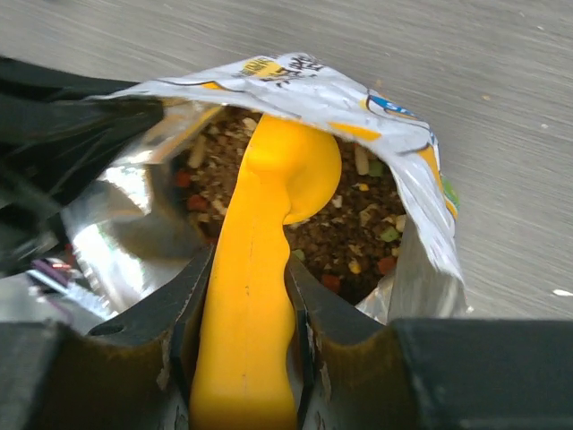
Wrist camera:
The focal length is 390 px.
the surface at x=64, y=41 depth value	50 centimetres.
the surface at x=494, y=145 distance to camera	40 centimetres.
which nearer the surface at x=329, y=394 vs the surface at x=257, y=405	The surface at x=329, y=394.
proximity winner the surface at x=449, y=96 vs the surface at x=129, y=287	The surface at x=129, y=287.
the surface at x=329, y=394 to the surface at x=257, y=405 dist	3 centimetres.
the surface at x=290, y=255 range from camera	13 centimetres.
